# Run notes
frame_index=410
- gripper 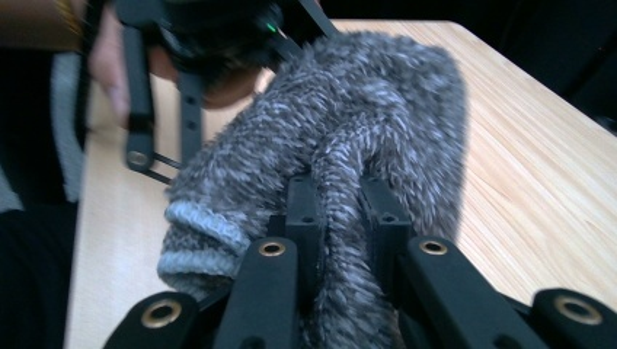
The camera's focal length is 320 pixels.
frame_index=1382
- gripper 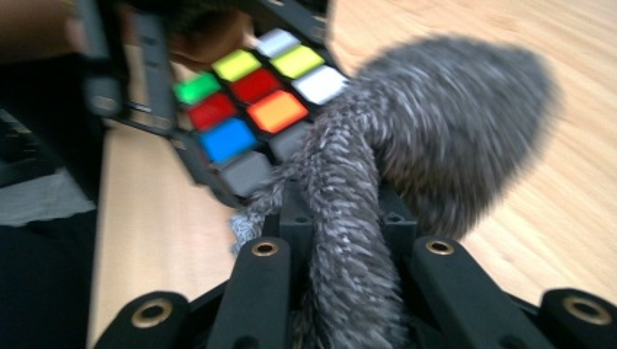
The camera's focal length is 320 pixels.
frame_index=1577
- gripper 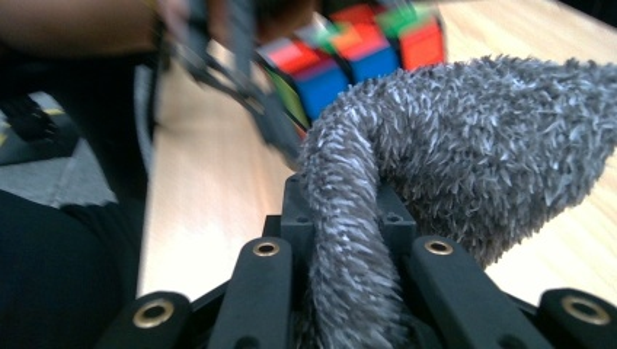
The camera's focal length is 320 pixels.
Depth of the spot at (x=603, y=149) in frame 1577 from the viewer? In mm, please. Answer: roughly 84mm
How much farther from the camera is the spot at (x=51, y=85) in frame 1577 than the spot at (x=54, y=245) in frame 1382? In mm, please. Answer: 61mm
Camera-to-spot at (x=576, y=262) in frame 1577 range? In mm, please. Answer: roughly 209mm
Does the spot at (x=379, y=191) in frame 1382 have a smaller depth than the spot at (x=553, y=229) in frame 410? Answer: yes
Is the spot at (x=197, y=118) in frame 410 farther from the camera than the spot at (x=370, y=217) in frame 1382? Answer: yes
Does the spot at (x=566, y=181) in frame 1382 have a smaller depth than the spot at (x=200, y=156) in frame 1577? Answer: yes
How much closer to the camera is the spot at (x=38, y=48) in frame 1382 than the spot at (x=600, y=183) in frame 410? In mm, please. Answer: 84mm
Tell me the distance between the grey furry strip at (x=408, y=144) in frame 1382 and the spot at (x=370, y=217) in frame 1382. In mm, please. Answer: roughly 26mm
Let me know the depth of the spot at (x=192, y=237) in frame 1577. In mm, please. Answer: roughly 225mm
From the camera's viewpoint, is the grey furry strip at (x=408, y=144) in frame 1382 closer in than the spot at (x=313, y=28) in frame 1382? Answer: yes
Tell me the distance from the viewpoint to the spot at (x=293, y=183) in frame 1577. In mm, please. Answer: roughly 94mm
